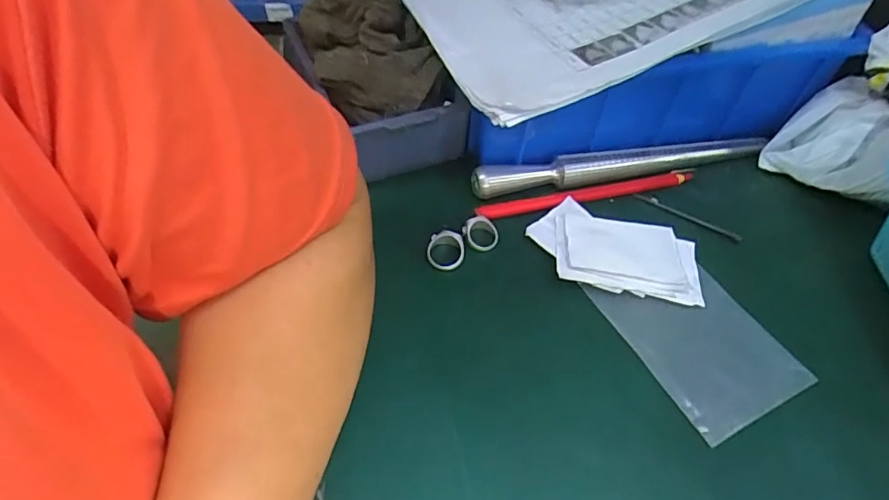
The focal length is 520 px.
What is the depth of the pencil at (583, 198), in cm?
36.6
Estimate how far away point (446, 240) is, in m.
0.326
